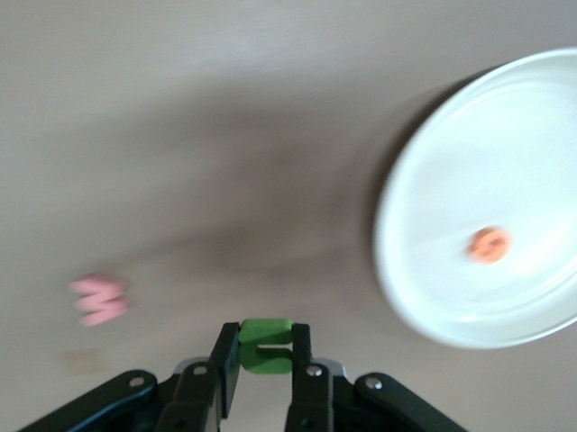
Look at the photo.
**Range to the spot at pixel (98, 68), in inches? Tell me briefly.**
The spot at pixel (98, 68) has a depth from the camera of 7 inches.

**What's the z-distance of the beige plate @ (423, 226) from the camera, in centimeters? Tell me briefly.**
The range from the camera to the beige plate @ (423, 226) is 24 centimeters.

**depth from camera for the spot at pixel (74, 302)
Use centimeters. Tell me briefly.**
The estimated depth of the spot at pixel (74, 302) from the camera is 24 centimeters.

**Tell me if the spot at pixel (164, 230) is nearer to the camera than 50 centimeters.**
Yes

